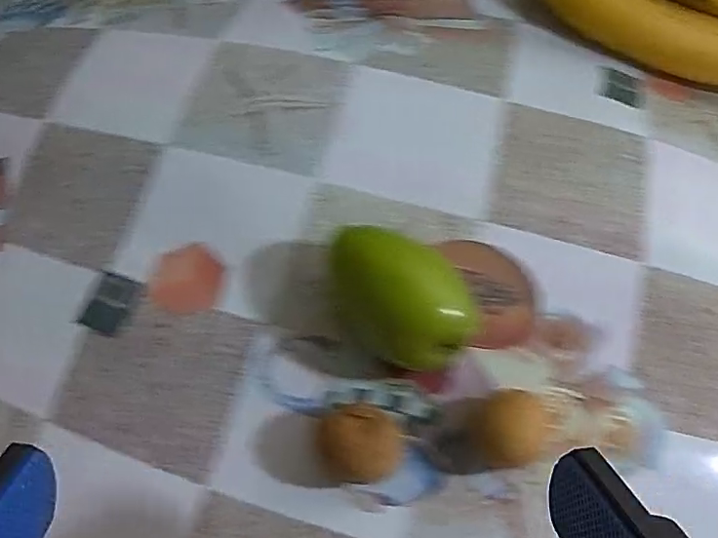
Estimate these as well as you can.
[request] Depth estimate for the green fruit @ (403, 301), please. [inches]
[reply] ~7in
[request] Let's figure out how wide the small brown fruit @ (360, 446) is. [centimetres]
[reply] ~3cm
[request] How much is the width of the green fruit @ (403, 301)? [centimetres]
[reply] ~5cm
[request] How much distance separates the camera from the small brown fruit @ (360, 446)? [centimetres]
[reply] ~17cm
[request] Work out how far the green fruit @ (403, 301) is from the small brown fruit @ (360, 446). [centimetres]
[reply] ~5cm
